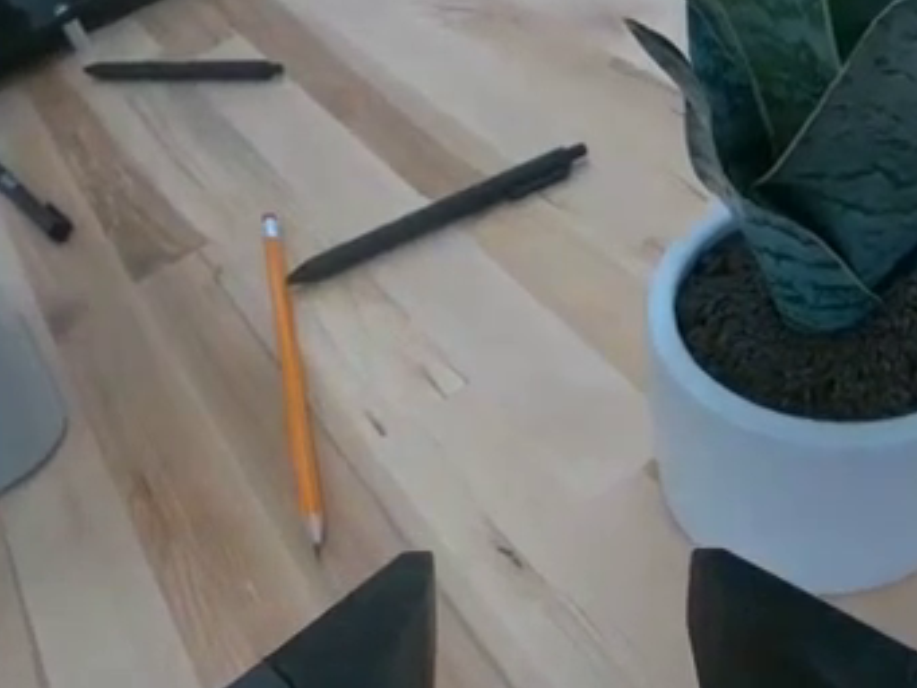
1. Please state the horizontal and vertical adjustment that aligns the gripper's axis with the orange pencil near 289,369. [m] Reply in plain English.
It's 0.089 metres to the left and 0.045 metres down.
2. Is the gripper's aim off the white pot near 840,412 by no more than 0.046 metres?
No
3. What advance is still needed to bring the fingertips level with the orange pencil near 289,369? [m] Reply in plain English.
Estimated 0.239 metres.
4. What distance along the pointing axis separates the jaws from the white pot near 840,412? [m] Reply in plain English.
0.100 metres in the pointing direction.
